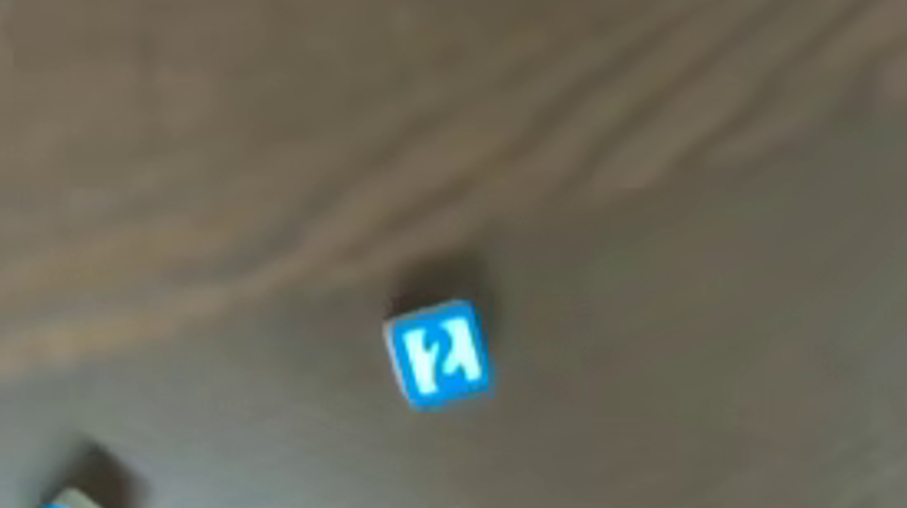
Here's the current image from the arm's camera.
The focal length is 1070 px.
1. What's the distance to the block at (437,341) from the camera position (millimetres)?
369 millimetres
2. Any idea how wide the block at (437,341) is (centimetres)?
3 centimetres
